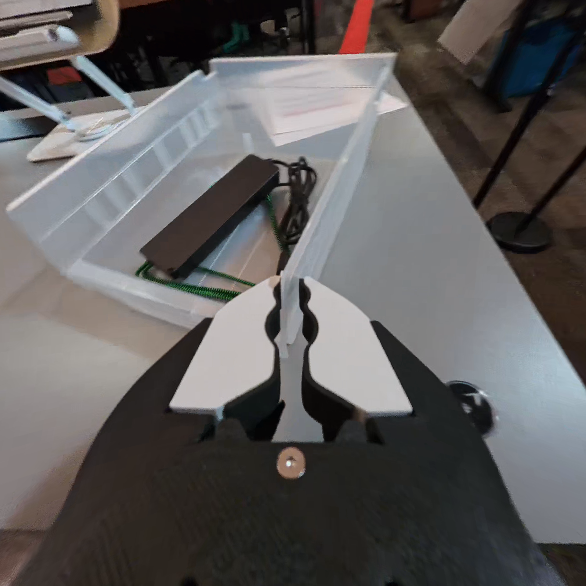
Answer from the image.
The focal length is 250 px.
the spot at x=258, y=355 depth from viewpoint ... 80 mm
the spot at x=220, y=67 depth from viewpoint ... 298 mm
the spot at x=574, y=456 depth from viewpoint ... 142 mm
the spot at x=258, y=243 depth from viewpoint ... 264 mm
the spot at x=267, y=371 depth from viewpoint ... 75 mm
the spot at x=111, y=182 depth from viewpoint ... 237 mm
